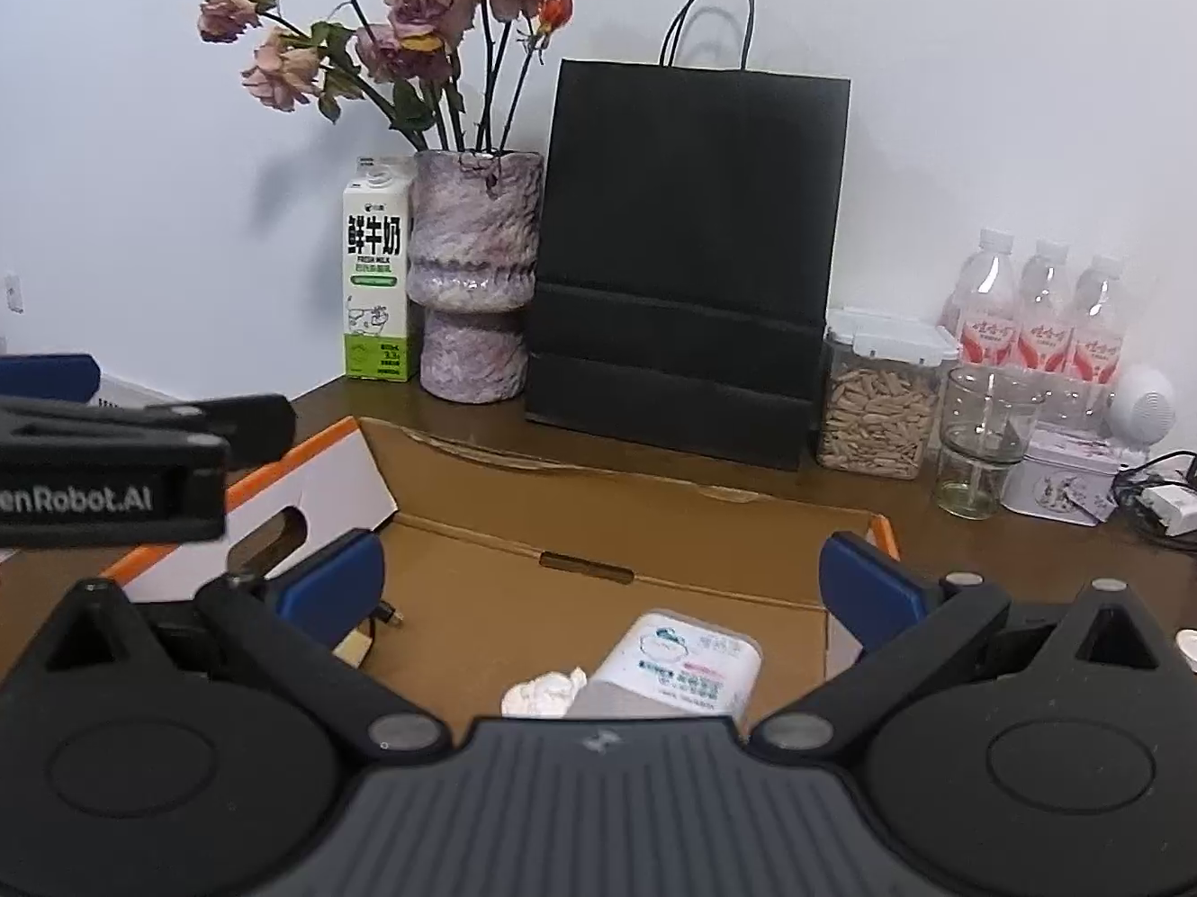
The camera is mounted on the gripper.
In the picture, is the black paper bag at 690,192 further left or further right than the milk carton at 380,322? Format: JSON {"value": "right"}
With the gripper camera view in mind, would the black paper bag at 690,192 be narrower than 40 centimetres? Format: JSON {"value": true}
